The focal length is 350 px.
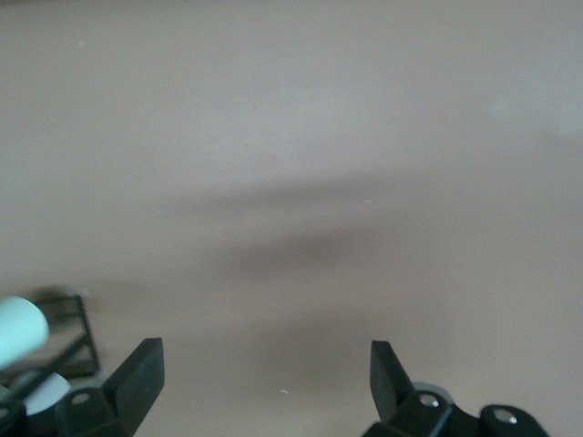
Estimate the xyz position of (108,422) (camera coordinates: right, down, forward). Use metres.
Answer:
(-0.049, 0.054, 0.093)

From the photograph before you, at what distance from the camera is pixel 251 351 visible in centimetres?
56.0

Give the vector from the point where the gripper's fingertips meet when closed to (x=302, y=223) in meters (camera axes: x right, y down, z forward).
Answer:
(0.024, -0.054, 0.362)

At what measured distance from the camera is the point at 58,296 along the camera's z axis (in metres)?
0.530

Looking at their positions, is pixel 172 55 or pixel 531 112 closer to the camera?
pixel 172 55

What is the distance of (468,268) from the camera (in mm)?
549

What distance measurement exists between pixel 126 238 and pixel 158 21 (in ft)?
0.999

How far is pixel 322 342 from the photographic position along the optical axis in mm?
562

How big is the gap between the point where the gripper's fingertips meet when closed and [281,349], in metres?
0.423

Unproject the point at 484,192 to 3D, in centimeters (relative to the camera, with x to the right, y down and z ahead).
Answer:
(28.7, -4.1, 52.9)

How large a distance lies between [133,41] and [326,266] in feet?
1.363

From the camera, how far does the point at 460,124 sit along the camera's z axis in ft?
1.669

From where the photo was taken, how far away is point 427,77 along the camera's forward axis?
1.625ft

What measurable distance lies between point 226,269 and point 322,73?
0.315 meters

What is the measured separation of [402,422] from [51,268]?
580 mm

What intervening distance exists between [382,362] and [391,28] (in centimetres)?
48.4

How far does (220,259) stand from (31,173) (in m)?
0.294

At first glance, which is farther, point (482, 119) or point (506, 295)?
point (506, 295)

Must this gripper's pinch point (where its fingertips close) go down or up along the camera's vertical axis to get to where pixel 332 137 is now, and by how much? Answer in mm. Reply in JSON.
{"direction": "up", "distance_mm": 177}

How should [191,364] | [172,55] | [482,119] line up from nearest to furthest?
[172,55] < [482,119] < [191,364]

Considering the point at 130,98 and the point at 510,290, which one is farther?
the point at 510,290

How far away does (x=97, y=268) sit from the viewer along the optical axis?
52.5 centimetres

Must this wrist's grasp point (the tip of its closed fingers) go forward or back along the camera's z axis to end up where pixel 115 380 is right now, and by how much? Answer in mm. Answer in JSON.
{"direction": "back", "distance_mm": 47}

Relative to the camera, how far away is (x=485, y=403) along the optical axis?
594 mm

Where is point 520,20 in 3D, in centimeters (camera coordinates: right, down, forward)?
(31.5, -27.8, 48.6)

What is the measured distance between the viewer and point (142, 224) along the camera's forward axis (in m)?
0.516

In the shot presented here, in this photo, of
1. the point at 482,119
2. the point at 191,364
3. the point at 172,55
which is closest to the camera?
the point at 172,55
